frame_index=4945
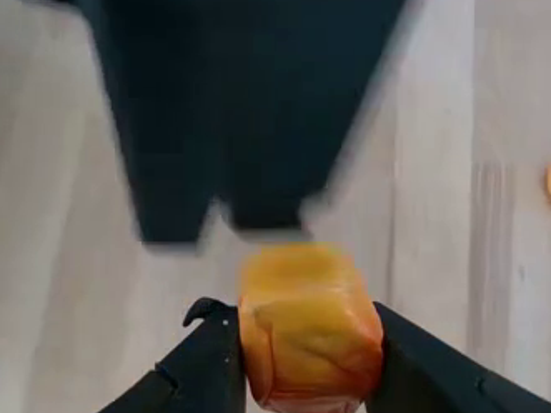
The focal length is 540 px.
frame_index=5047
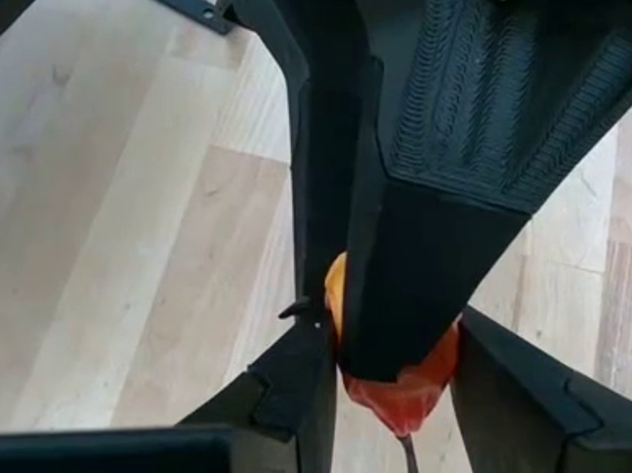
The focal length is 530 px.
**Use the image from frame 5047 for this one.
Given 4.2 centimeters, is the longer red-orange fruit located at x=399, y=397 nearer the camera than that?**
No

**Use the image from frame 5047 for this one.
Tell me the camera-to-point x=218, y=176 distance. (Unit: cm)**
30.4

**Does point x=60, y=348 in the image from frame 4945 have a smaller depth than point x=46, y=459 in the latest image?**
No

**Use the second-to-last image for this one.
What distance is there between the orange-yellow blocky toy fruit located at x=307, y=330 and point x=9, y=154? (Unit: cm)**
29.4

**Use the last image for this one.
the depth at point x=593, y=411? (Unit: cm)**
6.1

